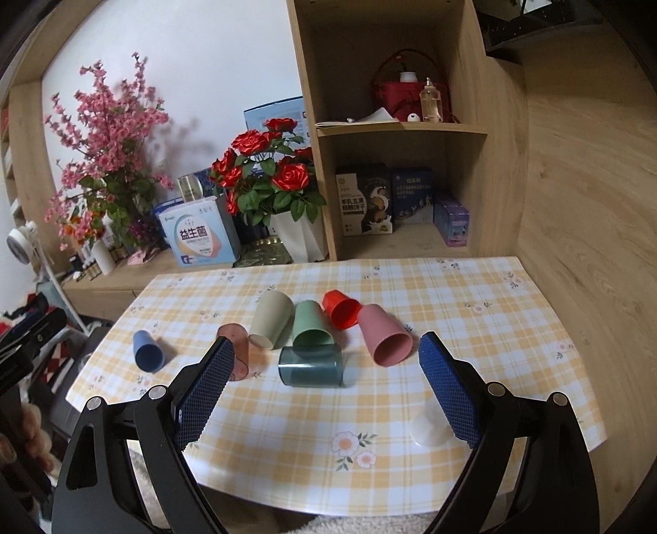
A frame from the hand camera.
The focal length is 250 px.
> depth of the potted red rose plant at 283,193
I need it in metres.
0.576
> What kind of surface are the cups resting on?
They are on a table covered with a yellow and white checked cloth that has a floral print.
> From the camera's point of view, which is nearer: the white cup at 429,427 or the point at 478,224?
white cup at 429,427
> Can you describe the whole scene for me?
Several cups in different colours are scattered on a table with a checked cloth, and two dark gripper fingers with blue textured pads reach in from the front. Behind the table are red flowers in a white pot, a pink blossom arrangement and a few boxes. A wooden shelf unit at the back holds a red bag, a bottle and more boxes.
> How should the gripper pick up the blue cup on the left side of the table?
Close the jaws gently around its sides, using only enough force to hold it without squashing or tipping it.
